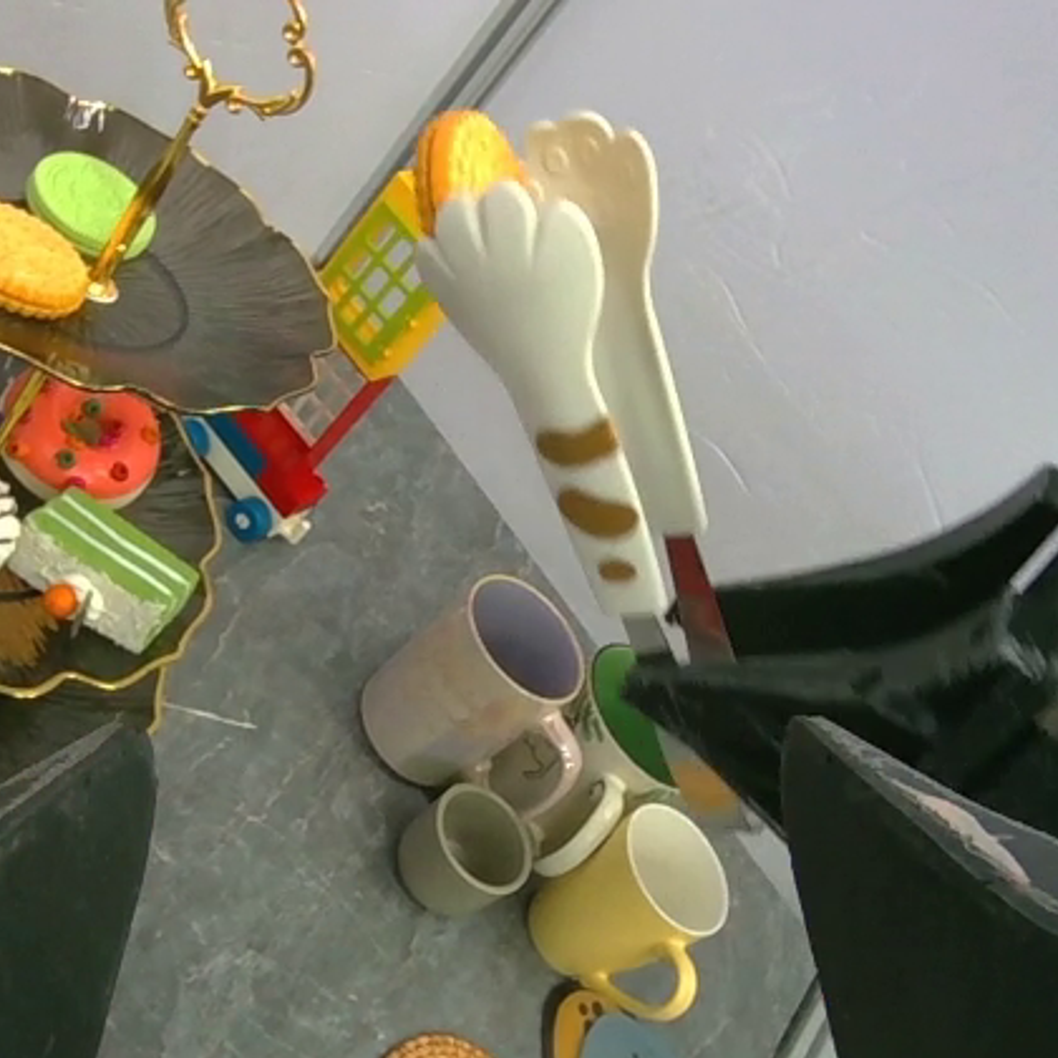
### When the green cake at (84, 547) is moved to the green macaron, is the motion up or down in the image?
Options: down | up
up

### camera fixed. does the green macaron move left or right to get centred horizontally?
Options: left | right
right

